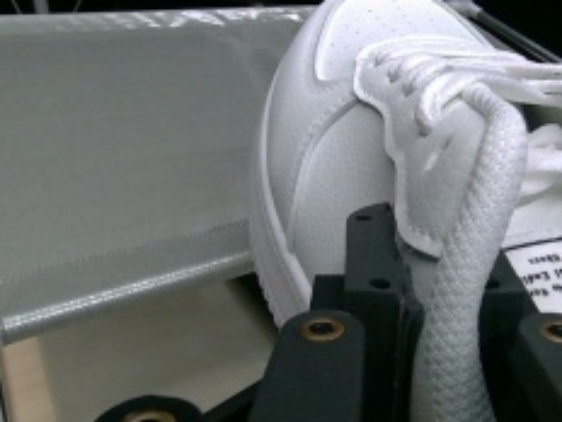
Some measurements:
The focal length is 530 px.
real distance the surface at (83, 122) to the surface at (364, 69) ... 7.3in
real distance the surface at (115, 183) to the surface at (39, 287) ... 2.7in
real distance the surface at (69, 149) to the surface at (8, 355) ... 7.8in
